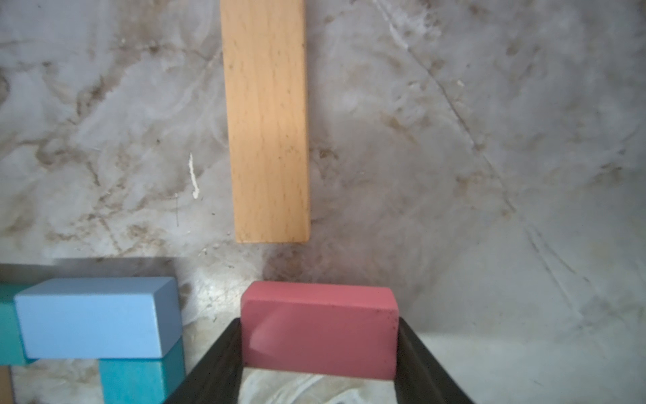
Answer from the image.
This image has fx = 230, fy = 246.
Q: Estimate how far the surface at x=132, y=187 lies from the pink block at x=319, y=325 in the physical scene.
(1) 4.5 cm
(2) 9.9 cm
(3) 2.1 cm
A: (2)
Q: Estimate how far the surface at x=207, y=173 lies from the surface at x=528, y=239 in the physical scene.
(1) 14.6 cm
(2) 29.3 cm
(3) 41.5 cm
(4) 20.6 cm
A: (1)
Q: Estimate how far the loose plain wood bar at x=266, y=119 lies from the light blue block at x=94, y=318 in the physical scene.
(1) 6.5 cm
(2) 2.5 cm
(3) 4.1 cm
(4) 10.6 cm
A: (4)
